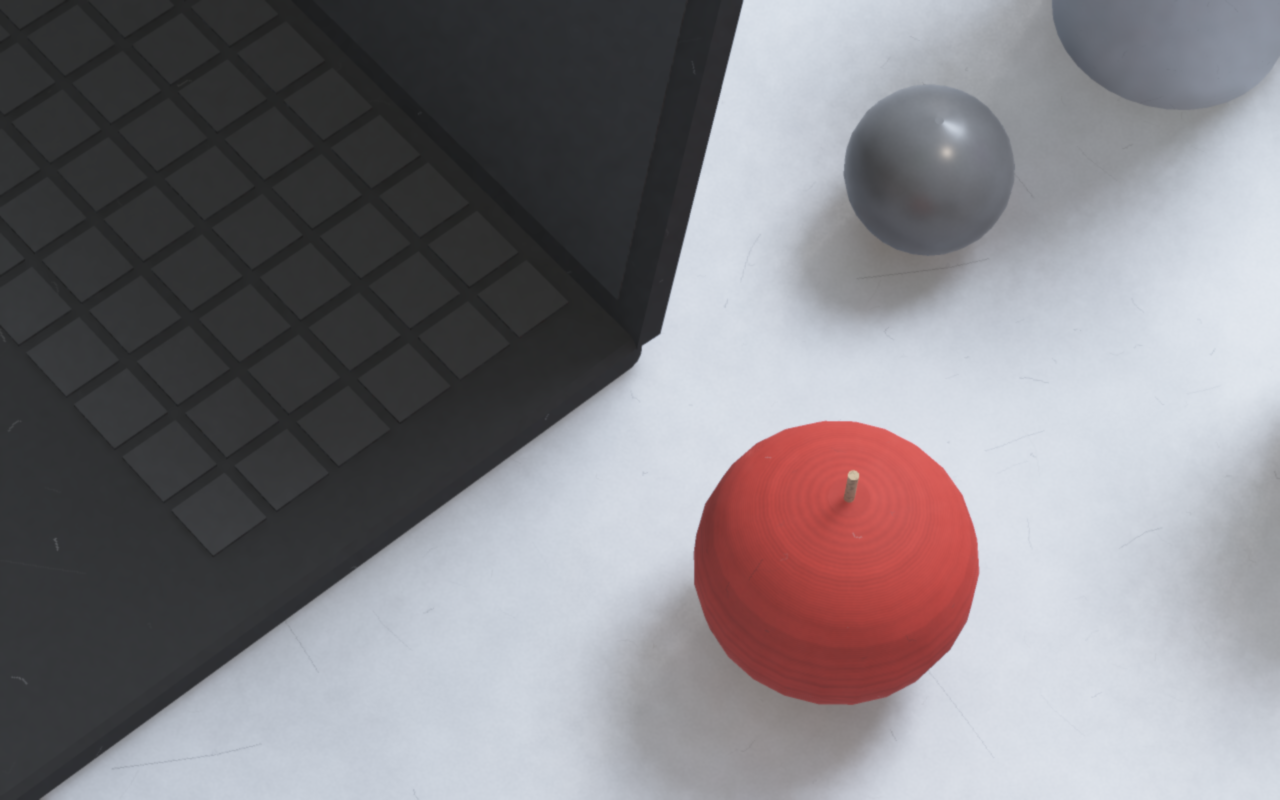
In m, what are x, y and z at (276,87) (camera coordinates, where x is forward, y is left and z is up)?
(0.954, 0.092, 0.079)

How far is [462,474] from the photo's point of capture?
90.2 cm

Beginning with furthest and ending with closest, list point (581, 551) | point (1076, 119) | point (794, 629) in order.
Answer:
point (1076, 119)
point (581, 551)
point (794, 629)

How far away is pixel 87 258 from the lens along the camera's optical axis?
92.5 cm

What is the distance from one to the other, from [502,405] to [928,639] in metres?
0.13

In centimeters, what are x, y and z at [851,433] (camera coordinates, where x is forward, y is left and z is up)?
(86.0, -4.9, -0.8)

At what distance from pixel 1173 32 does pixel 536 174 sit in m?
0.17

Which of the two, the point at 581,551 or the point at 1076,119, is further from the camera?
the point at 1076,119

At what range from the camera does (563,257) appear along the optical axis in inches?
36.56

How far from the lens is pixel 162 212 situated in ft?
3.06

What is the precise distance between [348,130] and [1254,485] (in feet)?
0.80

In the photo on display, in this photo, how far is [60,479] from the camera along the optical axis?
893mm

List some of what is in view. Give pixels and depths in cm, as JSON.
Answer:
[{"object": "ball", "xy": [929, 169], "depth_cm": 92.0}]

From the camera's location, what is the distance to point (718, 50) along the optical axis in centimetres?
83.6

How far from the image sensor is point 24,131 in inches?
37.13

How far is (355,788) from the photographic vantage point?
2.852 feet

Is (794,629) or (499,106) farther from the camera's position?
(499,106)
